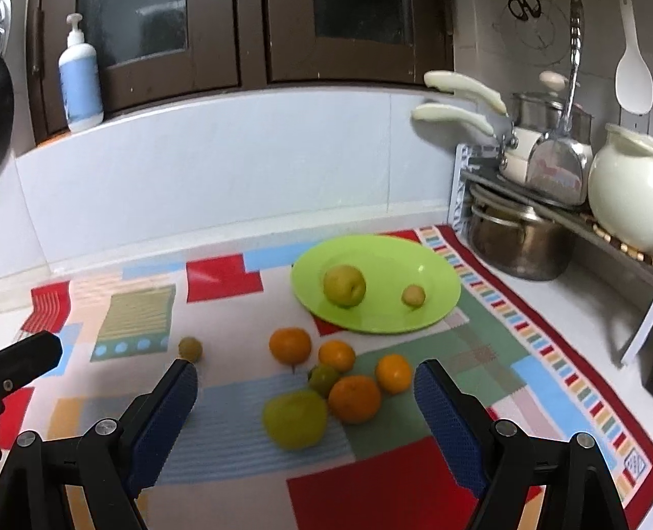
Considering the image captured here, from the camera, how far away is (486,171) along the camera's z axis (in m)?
0.46

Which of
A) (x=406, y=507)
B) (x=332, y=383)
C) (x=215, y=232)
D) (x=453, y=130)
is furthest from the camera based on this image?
(x=453, y=130)

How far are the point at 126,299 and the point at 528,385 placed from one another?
51.6 cm

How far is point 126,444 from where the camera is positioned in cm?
5.8

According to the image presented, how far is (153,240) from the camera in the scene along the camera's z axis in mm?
424

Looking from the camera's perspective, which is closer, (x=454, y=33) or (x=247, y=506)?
(x=247, y=506)

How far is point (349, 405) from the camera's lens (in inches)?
9.00

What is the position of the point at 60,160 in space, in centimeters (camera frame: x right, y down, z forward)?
(-37.7, -15.6, 31.2)

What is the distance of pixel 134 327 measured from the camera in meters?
0.34

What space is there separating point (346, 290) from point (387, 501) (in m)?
0.22

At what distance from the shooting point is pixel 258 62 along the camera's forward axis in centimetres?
40.6

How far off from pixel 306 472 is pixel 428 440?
10.2cm

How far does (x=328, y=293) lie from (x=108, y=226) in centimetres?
34.1

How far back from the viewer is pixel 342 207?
0.50m

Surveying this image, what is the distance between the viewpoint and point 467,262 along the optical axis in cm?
46.4

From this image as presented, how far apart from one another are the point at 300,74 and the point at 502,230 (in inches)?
15.36

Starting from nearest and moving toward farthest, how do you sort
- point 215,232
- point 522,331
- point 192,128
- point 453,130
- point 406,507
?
point 406,507 → point 522,331 → point 192,128 → point 215,232 → point 453,130

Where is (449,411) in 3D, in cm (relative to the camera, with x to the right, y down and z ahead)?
(3.7, 4.3, 8.1)

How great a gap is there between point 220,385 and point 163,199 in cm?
28.0

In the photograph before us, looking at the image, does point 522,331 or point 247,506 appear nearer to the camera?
point 247,506

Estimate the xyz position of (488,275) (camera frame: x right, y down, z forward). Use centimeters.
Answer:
(24.5, 1.5, 43.3)

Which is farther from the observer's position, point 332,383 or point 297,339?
point 297,339

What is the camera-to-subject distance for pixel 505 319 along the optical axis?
34.7cm
